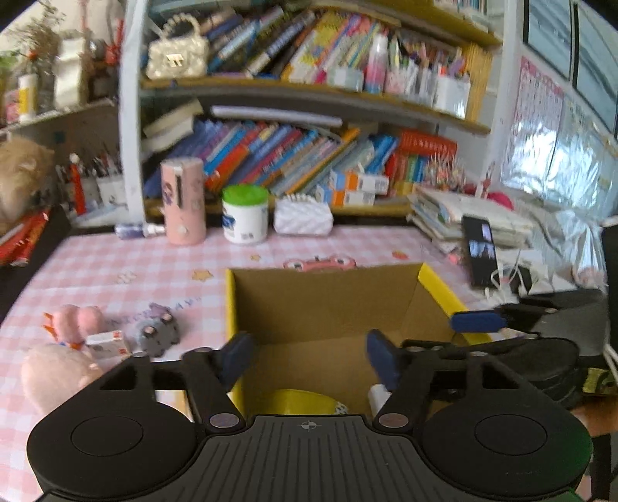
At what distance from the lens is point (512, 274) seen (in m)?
0.510

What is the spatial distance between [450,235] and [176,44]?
686 millimetres

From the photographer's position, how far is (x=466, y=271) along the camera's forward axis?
1.876ft

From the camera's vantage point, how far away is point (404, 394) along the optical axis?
0.231 feet

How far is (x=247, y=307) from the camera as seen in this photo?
0.307 metres

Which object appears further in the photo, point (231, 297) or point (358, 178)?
point (358, 178)

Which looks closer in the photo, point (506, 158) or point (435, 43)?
point (435, 43)

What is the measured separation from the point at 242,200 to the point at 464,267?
0.492 metres

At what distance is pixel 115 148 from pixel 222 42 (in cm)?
44.4

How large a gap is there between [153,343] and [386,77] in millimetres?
707

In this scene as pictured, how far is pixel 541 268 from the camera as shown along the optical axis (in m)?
0.517

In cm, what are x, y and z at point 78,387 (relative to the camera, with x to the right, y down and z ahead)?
(-22.9, 11.9, 19.7)

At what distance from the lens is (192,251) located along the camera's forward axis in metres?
0.512

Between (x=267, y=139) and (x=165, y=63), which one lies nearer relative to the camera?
(x=165, y=63)

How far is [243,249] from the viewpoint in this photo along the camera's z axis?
54.2 cm

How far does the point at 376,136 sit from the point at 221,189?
0.427m

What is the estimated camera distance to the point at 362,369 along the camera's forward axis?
0.333 meters

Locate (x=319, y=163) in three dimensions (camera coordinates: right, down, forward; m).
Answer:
(0.020, -0.249, 0.670)

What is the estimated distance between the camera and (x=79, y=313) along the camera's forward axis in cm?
27.8

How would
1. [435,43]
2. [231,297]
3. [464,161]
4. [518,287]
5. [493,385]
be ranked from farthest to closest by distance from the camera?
[464,161] → [435,43] → [518,287] → [231,297] → [493,385]

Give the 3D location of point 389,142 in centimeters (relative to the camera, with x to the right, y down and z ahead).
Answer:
(21.0, -33.2, 70.2)

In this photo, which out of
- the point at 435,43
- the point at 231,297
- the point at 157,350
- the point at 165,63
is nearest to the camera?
the point at 231,297

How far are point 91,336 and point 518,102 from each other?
5.230 ft
